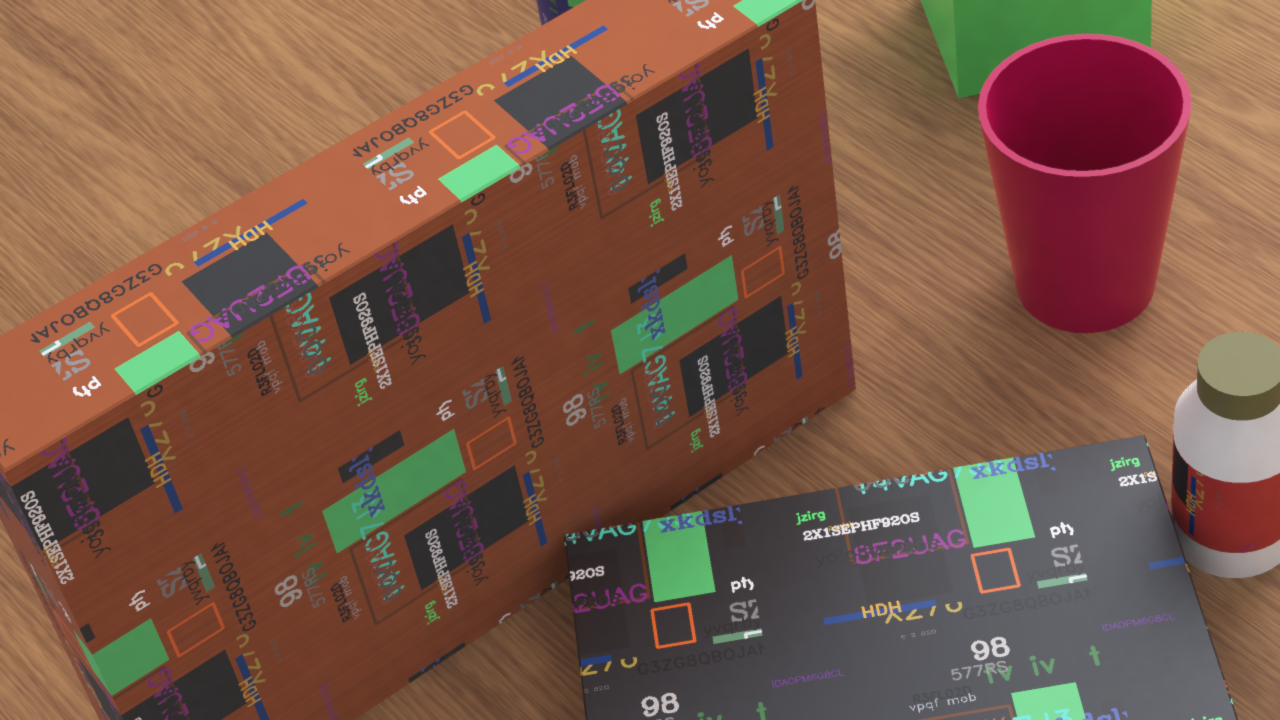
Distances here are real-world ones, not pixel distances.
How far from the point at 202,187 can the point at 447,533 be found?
305mm

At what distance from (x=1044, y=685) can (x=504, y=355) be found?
8.63 inches

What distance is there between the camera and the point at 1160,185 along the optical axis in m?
0.991

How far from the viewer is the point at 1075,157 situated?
1.059 m

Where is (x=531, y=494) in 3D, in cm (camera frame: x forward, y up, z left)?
(95.7, -4.9, 4.0)

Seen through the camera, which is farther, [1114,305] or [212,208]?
[212,208]

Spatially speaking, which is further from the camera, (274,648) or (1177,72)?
(1177,72)

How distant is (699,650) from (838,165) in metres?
0.282

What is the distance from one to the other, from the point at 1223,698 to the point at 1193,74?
1.149 feet

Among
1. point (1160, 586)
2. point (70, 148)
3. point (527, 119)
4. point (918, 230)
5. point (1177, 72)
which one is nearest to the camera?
point (527, 119)

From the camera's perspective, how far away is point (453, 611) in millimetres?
968

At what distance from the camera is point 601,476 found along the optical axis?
3.204ft

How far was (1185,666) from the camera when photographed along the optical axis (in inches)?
35.61

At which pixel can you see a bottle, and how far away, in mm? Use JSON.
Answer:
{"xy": [1229, 458], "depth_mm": 914}

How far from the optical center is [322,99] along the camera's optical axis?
1.209m

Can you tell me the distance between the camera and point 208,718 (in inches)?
36.13

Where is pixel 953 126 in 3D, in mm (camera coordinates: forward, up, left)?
(1142, 102, -137)

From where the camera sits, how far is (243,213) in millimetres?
858
